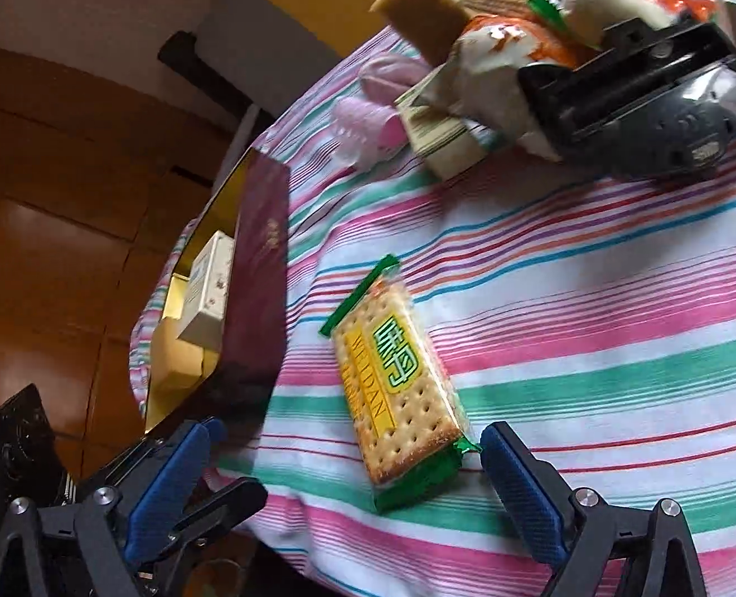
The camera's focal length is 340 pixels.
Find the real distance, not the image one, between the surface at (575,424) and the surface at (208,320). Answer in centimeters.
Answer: 24.8 cm.
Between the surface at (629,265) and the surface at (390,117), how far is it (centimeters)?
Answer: 17.3 cm.
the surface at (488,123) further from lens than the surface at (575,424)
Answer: Yes.
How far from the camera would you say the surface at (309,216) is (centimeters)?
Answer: 28.3 cm.
